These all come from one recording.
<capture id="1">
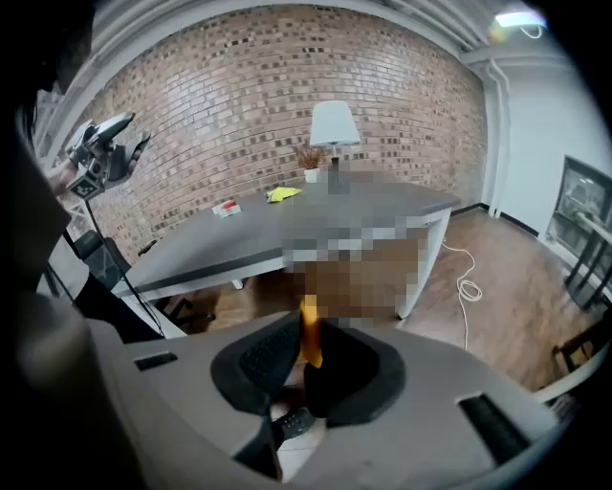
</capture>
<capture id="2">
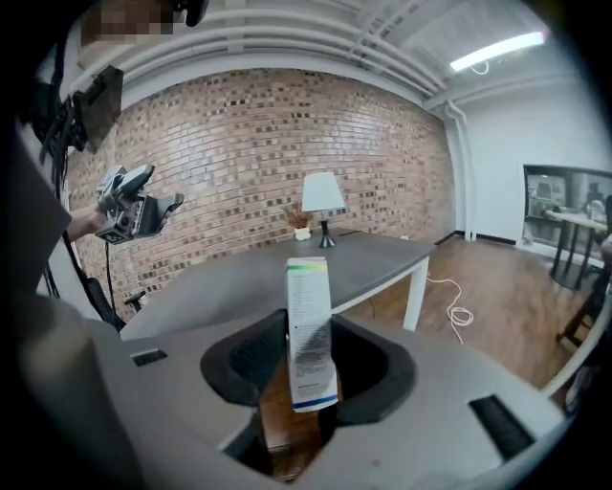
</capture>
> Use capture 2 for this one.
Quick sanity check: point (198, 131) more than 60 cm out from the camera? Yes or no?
yes
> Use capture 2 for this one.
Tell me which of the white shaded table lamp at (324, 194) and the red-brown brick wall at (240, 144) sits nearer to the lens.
the white shaded table lamp
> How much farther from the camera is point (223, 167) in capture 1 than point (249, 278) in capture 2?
37.7 cm
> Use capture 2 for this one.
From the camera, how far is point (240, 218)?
103.8 cm
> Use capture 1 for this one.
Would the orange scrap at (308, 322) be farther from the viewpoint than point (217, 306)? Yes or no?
no
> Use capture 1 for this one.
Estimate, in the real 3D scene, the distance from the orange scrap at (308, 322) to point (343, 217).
28.9 cm
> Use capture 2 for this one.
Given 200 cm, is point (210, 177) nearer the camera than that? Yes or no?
yes
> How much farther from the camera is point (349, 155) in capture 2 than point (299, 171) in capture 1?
17.8 cm
